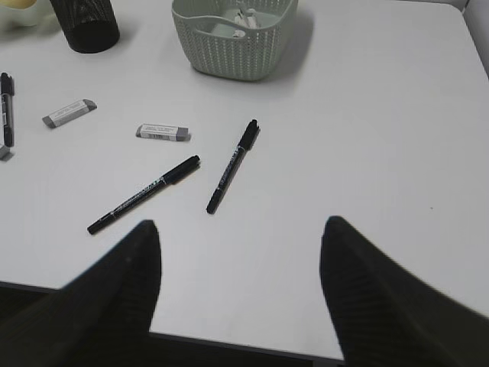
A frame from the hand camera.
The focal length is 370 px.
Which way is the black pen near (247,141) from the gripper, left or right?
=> Right
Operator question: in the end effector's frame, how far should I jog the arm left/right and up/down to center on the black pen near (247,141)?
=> 1.1 cm right, then 7.9 cm down
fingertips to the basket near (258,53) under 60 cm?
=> Yes
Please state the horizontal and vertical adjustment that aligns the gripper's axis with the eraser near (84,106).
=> 19.3 cm left, then 5.2 cm down
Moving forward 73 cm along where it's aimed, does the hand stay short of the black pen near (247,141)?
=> No
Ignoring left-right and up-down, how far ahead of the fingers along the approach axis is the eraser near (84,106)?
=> 37.4 cm
